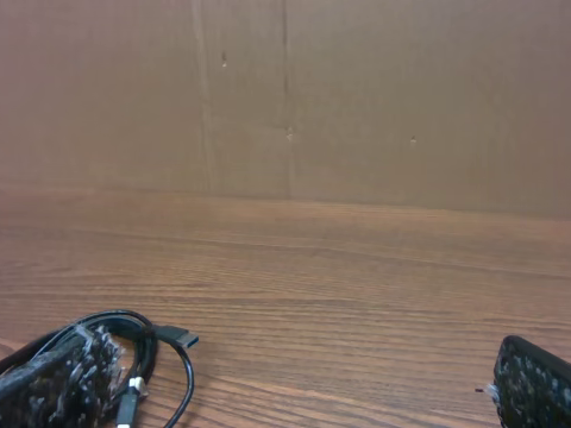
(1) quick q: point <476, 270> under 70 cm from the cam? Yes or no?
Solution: yes
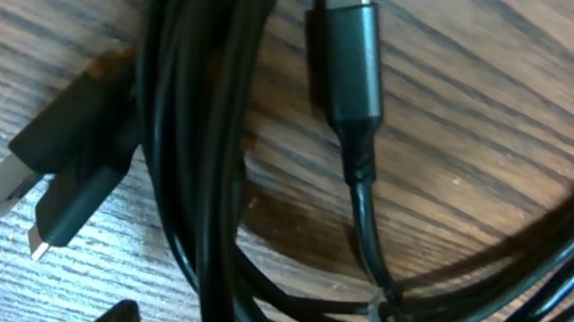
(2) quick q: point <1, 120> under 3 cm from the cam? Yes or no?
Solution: no
